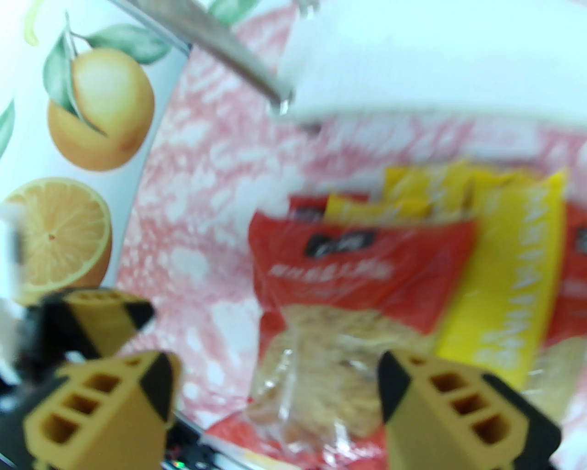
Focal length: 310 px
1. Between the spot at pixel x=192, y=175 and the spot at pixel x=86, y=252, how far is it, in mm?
Around 314 mm, point to point.
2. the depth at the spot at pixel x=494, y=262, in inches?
About 6.5 in.
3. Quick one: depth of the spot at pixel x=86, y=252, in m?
Around 0.547 m.
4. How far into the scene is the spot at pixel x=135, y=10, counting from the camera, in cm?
It's 51.9 cm away.
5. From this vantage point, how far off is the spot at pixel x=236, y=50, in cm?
Estimated at 22.7 cm.
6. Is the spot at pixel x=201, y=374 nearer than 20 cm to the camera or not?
no
